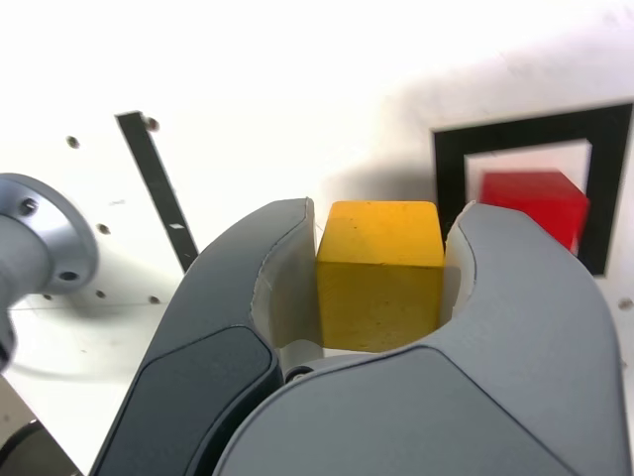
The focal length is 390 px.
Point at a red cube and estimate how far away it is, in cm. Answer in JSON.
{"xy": [545, 195], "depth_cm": 18.7}
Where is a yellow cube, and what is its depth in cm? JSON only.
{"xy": [381, 255], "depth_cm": 11.8}
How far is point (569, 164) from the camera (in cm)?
20.9
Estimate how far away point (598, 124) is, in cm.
19.7
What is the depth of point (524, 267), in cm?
7.8
